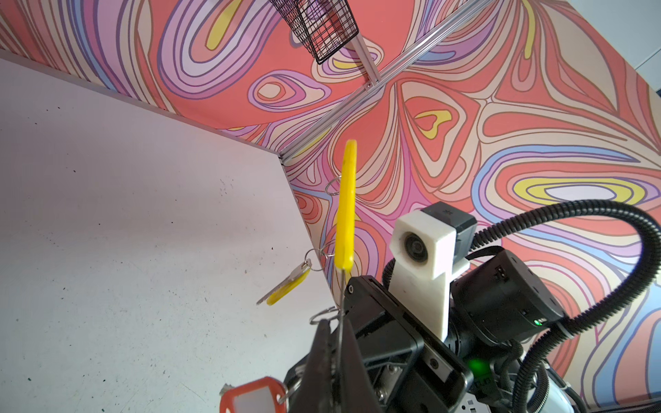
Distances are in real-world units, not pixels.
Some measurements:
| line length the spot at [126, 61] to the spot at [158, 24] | 9.9 centimetres. |
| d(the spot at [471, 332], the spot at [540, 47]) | 78.8 centimetres. |
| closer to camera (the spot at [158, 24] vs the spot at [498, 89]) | The spot at [158, 24]. |
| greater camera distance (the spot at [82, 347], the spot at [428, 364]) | The spot at [82, 347]. |
